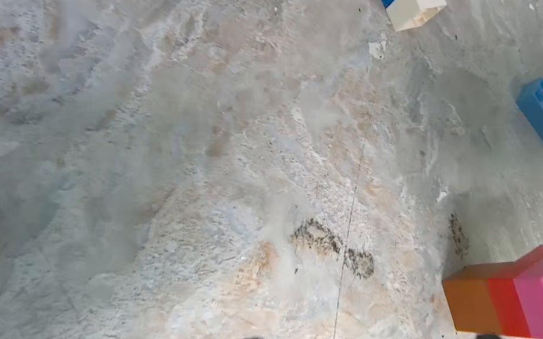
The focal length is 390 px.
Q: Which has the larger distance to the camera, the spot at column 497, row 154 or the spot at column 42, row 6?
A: The spot at column 497, row 154.
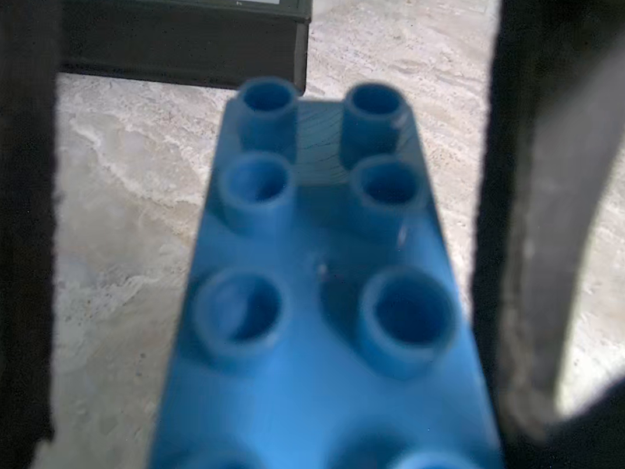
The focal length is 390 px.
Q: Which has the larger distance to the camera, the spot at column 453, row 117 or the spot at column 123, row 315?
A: The spot at column 453, row 117.
